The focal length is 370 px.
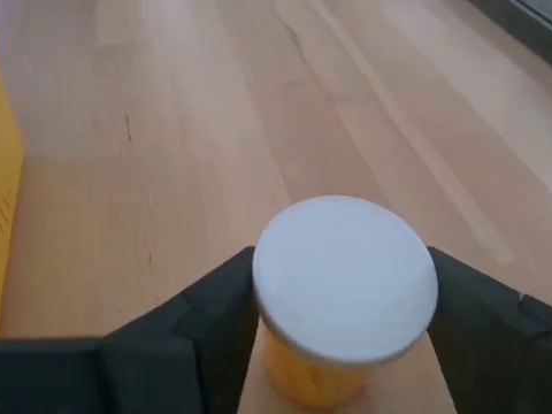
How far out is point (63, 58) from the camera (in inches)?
10.17

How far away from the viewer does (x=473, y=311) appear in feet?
0.24

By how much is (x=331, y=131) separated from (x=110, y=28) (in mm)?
192

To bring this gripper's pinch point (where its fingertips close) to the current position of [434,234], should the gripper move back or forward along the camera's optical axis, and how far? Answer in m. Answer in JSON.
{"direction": "forward", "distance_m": 0.065}

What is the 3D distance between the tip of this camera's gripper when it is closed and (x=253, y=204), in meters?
0.08

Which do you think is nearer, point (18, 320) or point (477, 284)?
point (477, 284)

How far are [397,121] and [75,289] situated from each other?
0.625 ft

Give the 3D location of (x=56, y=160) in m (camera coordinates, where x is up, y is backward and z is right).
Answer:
(0.024, -0.198, -0.111)

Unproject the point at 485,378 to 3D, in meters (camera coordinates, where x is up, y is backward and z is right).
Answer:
(-0.033, -0.069, 0.040)

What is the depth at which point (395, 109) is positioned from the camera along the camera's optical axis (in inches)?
9.15

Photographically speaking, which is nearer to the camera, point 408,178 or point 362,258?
point 362,258

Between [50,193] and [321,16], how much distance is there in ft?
0.81

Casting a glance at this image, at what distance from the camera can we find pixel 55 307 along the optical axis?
149 mm

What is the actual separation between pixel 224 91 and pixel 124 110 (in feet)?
0.20

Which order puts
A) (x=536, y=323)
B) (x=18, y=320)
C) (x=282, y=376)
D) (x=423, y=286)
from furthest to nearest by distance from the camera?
(x=18, y=320)
(x=282, y=376)
(x=423, y=286)
(x=536, y=323)

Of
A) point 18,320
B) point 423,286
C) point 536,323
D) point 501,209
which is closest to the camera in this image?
point 536,323

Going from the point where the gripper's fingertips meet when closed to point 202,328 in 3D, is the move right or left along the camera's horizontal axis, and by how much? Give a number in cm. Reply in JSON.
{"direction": "left", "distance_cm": 3.1}

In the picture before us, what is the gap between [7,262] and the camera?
0.529 ft

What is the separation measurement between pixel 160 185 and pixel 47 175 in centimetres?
5.6

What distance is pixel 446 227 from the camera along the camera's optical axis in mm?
175

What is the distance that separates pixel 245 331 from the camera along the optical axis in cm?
8.6

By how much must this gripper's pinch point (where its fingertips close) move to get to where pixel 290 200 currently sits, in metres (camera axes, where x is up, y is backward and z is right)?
(0.021, -0.076, -0.012)

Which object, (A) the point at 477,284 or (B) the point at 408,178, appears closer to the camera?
(A) the point at 477,284

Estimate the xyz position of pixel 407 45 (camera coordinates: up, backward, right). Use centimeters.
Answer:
(12.7, -28.5, 10.4)

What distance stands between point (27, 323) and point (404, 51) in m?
0.28

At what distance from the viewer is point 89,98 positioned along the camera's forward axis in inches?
9.11

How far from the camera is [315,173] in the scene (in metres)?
0.20
